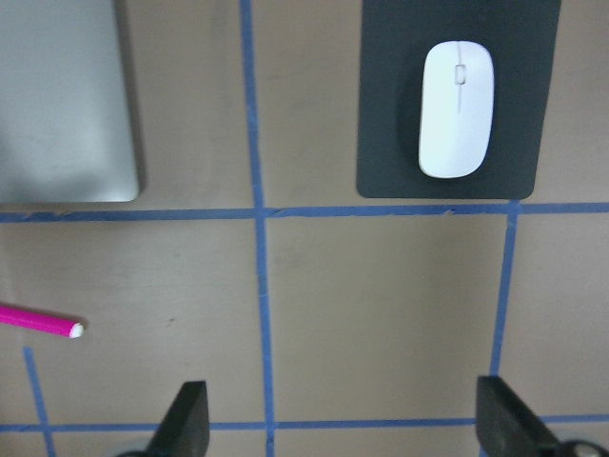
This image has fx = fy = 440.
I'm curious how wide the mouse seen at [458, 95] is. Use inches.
2.3 inches
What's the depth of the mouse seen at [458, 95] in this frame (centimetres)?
36.1 centimetres
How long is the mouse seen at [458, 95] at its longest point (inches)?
4.4 inches
